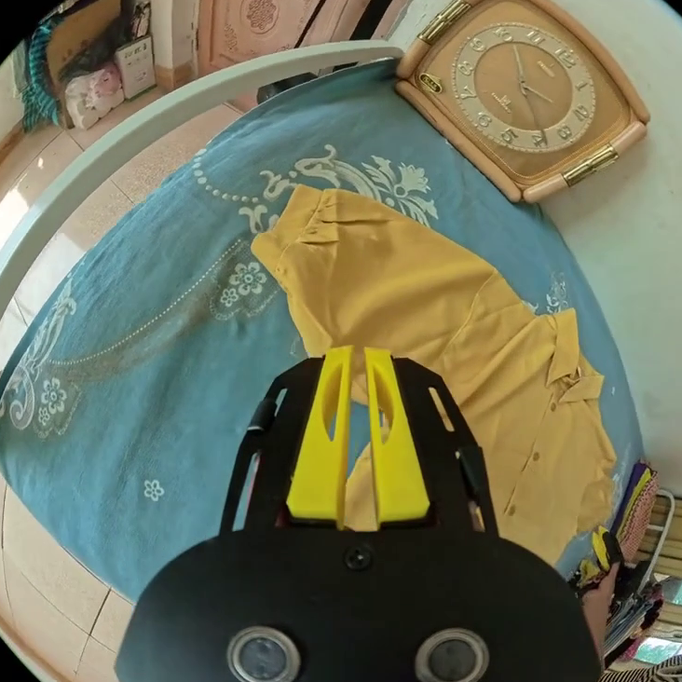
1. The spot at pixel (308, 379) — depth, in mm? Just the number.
103
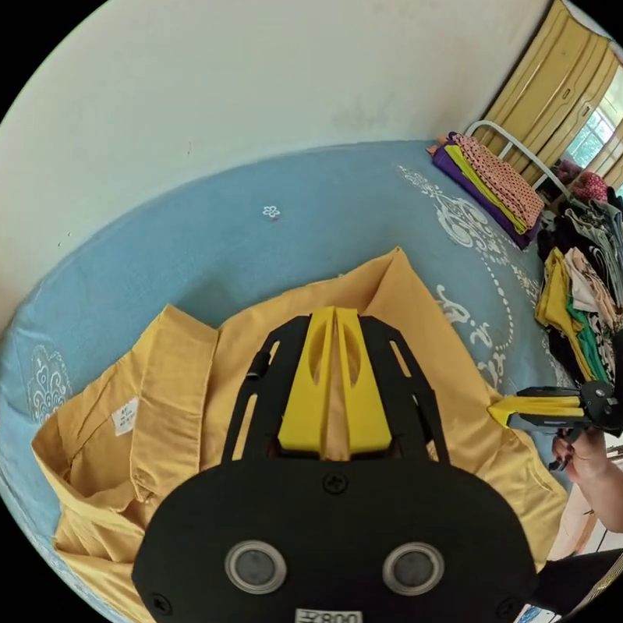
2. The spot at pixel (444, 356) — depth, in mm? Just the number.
204
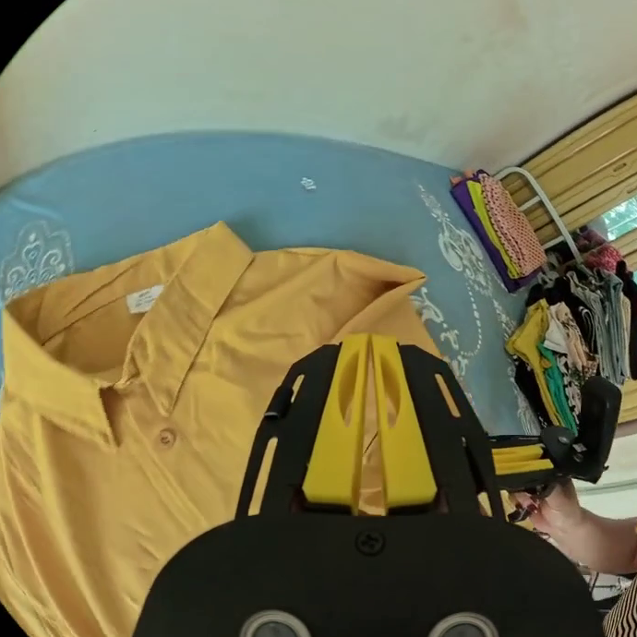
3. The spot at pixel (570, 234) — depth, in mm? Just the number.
843
